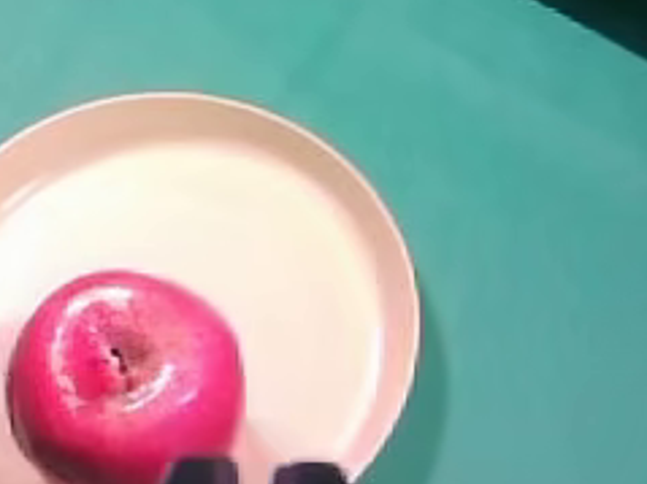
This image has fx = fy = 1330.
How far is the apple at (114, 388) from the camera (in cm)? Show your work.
True size: about 7.5 cm
Opposite edges: (22, 450), (223, 318)
Size in pixels = sqrt((223 - 22)^2 + (450 - 318)^2) = 240 px
Depth = focal length * true size / size in pixels = 1330 * 7.5 / 240 = 41.6 cm
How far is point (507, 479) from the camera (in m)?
0.471
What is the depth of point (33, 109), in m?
0.550
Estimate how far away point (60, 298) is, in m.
0.428
